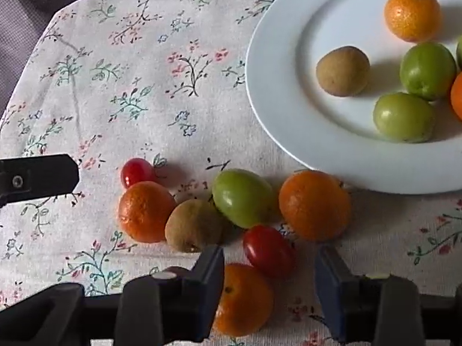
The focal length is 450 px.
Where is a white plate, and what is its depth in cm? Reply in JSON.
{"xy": [273, 83], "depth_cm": 25.6}
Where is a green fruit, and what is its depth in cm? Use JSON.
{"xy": [243, 196], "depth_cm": 20.9}
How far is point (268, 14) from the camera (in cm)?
29.0
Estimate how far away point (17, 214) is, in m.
0.290
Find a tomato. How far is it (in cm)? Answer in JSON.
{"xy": [269, 250], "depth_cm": 19.4}
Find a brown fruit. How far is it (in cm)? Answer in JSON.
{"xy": [193, 224], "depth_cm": 21.2}
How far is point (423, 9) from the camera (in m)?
0.230
